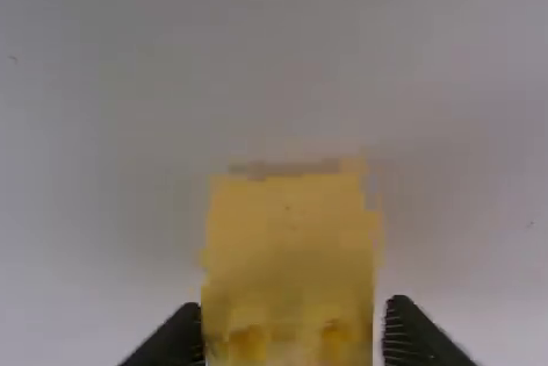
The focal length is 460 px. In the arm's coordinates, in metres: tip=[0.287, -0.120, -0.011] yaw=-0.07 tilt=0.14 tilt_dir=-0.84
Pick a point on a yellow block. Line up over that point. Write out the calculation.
Yellow block: at (290, 253)
Going straight down, the gripper lands at: (296, 324)
Offset right in the image: about -0.001 m
Offset up in the image: about 0.021 m
Image right, in the arm's axes = (cos(yaw), sin(yaw)) = (cos(-0.07), sin(-0.07)) = (0.998, -0.070)
Image up, in the arm's axes = (-sin(yaw), cos(yaw)) = (0.070, 0.998)
Move = offset right * image right + offset up * image up = -0.001 * (0.998, -0.070) + 0.021 * (0.070, 0.998) = (0.000, 0.021) m
New position = tip + move = (0.287, -0.120) + (0.000, 0.021) = (0.287, -0.099) m
Length of the move = sqrt(0.000^2 + 0.021^2) = 0.021 m
Lined up before moving (within 0.02 m)? 0.021 >= 0.02, so no
